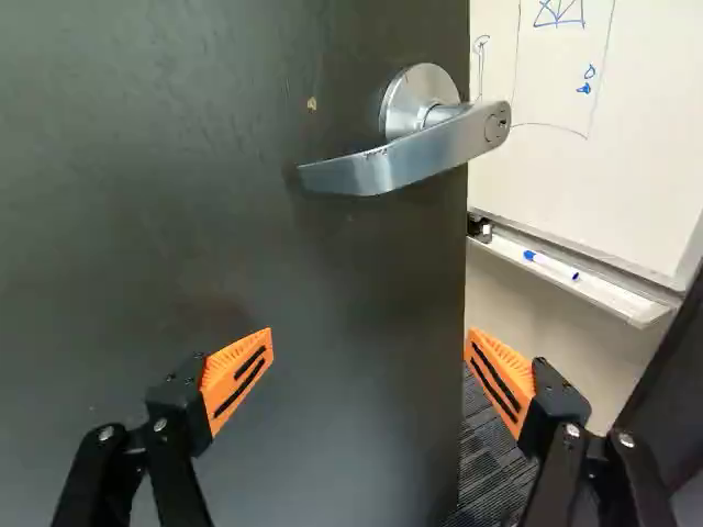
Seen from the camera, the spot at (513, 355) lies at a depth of 14.5 cm.
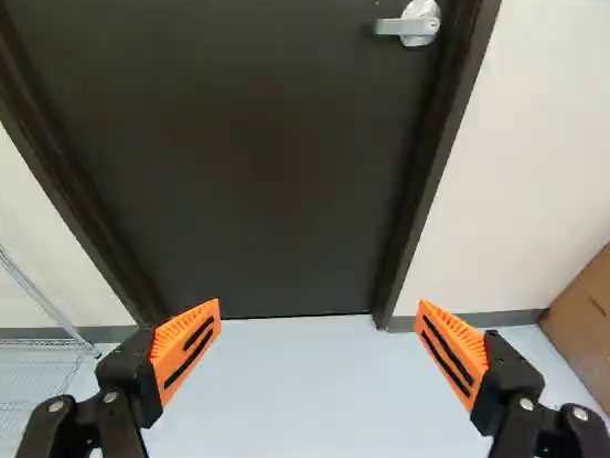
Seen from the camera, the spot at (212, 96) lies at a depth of 64.4 cm.
